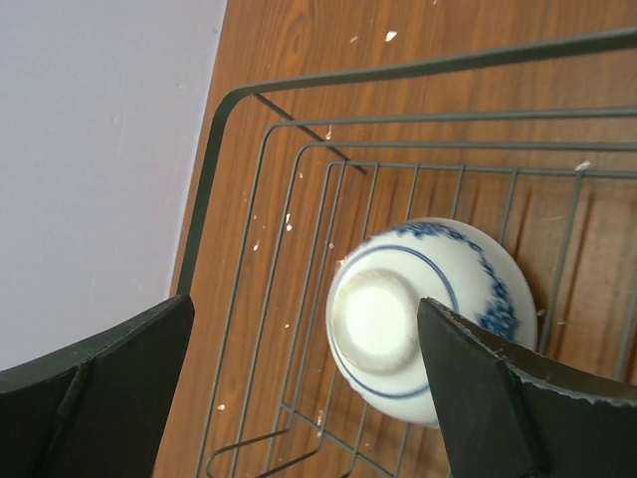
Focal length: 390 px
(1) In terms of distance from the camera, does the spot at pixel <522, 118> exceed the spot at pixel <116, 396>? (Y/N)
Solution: Y
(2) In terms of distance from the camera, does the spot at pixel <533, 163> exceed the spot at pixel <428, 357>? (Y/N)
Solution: Y
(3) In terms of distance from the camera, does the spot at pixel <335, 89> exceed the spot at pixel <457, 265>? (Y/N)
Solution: Y
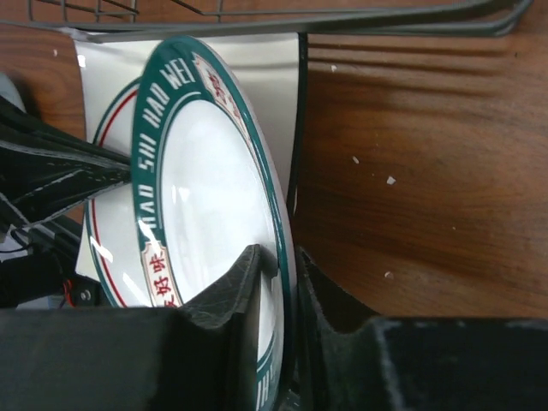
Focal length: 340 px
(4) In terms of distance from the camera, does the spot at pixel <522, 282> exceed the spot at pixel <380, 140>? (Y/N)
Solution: N
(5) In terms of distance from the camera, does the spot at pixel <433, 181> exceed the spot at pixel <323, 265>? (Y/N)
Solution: N
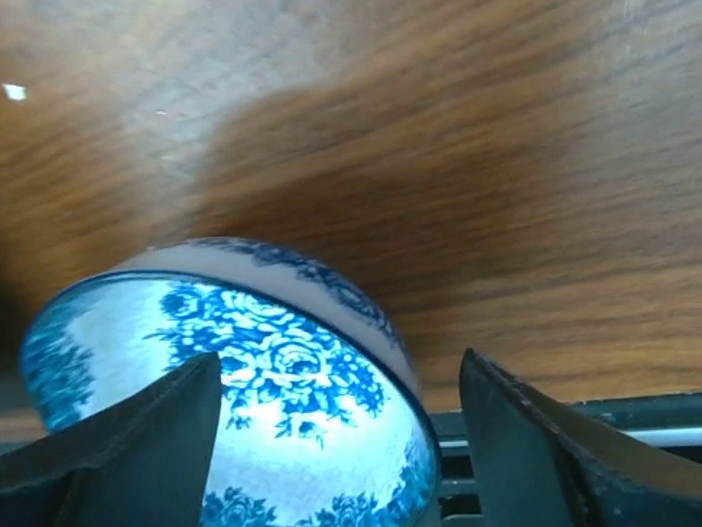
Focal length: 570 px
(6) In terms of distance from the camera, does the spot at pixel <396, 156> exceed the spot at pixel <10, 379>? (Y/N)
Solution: N
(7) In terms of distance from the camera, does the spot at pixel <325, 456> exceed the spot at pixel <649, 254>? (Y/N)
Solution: Y
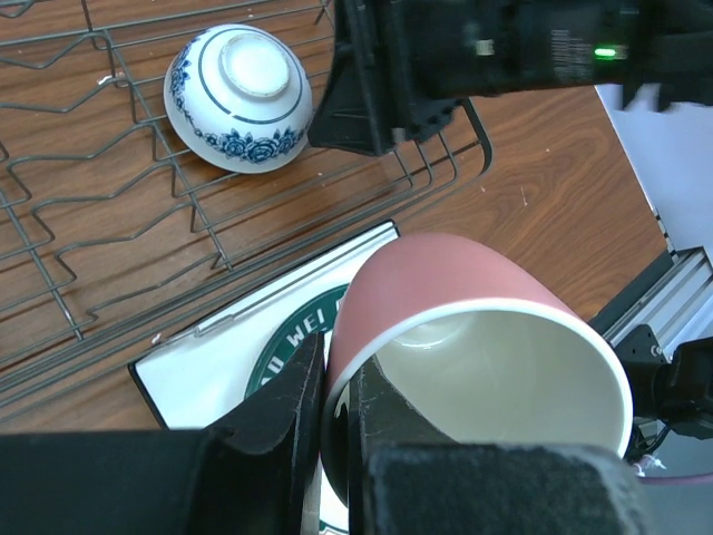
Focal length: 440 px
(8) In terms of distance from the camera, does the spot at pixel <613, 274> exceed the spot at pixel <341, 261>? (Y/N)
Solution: Y
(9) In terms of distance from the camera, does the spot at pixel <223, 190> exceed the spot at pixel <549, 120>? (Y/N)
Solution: N
